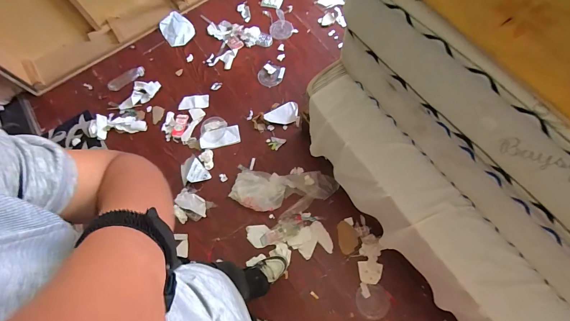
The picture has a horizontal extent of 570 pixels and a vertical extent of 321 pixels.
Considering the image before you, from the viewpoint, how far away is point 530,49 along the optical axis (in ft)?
1.660

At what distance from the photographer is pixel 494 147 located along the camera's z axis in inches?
26.09

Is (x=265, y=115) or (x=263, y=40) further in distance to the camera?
(x=263, y=40)

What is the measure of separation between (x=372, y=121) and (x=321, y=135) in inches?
9.16

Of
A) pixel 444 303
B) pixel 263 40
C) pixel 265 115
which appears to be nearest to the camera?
pixel 444 303

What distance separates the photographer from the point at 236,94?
1584 mm

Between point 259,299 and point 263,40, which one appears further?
point 263,40

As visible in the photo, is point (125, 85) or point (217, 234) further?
point (125, 85)

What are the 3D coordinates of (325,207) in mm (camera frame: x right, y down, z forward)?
(191, 223, 1333)

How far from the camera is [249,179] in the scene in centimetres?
136.4

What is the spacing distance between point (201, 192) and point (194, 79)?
2.211ft

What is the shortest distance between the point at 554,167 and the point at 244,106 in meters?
1.280

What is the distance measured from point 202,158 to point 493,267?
123.8 cm

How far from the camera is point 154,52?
5.338ft

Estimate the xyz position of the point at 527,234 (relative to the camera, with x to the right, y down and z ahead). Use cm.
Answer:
(69.5, 21.1, 80.9)

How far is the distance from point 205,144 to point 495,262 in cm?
126.5

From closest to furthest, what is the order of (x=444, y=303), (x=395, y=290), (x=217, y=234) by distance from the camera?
(x=444, y=303) < (x=395, y=290) < (x=217, y=234)

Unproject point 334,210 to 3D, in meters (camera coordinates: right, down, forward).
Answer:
(0.235, 0.235, 1.330)

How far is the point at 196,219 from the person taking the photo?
4.404 ft

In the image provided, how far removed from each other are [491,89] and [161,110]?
1462 mm

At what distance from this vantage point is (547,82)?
510mm

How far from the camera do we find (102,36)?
5.415 ft

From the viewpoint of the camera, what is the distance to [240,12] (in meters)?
1.758
